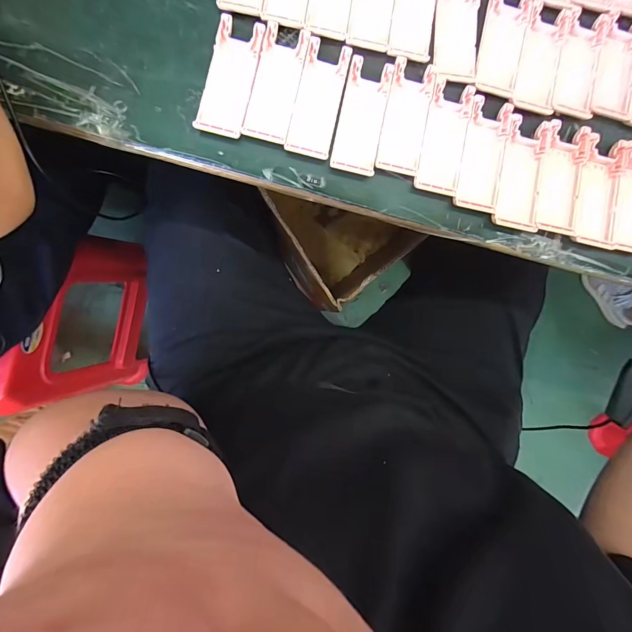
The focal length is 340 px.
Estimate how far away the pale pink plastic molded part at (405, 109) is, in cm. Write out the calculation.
Edge pixels: (403, 58), (381, 169)
True size ≈ 10.3 cm
Apparent size = √((403 - 381)² + (169 - 58)²) = 113 px
Distance from the camera = focal length × true size / apparent size = 340 × 10.3 / 113 = 31.0 cm
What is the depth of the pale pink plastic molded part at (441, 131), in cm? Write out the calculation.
Edge pixels: (466, 86), (443, 195)
True size ≈ 10.2 cm
Apparent size = √((466 - 443)² + (195 - 86)²) = 111 px
Distance from the camera = focal length × true size / apparent size = 340 × 10.2 / 111 = 31.2 cm
